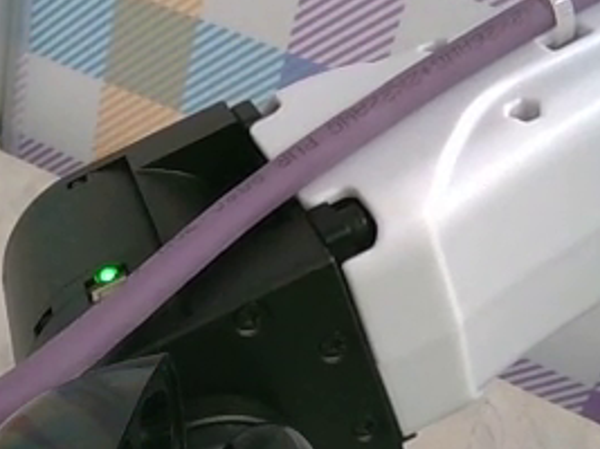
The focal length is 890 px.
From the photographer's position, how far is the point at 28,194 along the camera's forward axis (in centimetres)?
77.9

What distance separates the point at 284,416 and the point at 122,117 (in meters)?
0.757

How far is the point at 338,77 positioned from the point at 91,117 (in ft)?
2.441

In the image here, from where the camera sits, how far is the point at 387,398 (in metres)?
0.159

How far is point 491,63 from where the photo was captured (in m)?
0.166

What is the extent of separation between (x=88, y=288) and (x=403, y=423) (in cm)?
6.3

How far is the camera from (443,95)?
160 millimetres

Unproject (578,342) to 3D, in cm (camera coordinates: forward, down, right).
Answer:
(75.6, 10.2, 23.8)

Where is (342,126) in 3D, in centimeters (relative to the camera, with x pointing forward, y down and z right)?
(15.5, -1.6, 0.7)

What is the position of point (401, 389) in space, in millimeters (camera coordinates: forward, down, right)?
(160, 30, 18)

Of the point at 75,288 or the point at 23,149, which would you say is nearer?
the point at 75,288

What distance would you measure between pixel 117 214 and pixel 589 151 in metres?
0.086

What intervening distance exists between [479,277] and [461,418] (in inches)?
20.22

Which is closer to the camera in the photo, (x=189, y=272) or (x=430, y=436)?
(x=189, y=272)

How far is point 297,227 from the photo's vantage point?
14.7 centimetres

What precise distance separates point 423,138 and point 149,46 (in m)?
0.720

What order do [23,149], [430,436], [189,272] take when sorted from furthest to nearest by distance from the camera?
[23,149]
[430,436]
[189,272]

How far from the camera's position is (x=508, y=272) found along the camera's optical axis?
160mm

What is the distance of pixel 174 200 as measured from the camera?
0.553 feet

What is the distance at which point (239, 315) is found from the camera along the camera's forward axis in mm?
139

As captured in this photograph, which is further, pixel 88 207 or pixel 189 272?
pixel 88 207

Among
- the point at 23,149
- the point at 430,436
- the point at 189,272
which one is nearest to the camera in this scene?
the point at 189,272

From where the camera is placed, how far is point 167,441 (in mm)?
93
